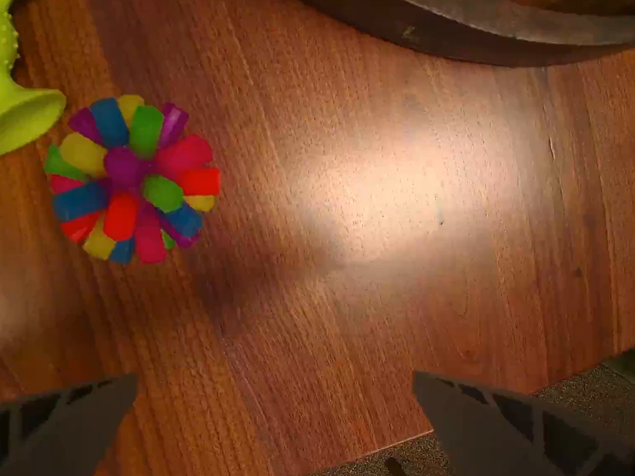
Let me know whether the multicoloured spiky ball seen at 135,183 exceeds 1 inch in width. Answer yes or no.
yes
